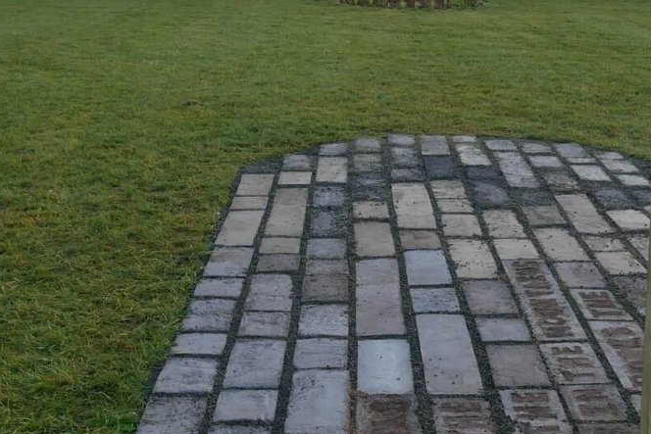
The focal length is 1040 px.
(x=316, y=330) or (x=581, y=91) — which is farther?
(x=581, y=91)

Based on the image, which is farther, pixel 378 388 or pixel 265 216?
pixel 265 216

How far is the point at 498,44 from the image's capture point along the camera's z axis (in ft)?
36.0

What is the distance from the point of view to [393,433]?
2.89m

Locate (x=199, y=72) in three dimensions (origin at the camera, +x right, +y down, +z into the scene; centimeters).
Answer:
(-108, -126, 907)

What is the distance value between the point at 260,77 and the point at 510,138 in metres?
2.86

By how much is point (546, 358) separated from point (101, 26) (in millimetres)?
10194

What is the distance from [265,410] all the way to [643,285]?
1.73 m

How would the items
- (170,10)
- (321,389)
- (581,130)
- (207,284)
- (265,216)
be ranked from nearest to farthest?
(321,389)
(207,284)
(265,216)
(581,130)
(170,10)

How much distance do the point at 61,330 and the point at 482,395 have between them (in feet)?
4.74

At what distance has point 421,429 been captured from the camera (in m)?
2.91

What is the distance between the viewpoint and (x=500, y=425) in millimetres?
2905

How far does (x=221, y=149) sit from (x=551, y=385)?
348 cm

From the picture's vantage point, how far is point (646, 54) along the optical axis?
10.3 meters

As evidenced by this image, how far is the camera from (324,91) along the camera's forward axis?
26.6 ft

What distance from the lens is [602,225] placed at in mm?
4770

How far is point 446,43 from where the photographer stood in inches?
435

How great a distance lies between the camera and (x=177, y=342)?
3.52 meters

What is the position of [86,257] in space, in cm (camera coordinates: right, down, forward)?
(-96, 16, 435)

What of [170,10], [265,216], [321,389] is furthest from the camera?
[170,10]

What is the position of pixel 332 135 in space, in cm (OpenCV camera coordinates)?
(5, -52, 662)

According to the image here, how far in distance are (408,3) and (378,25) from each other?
9.30ft
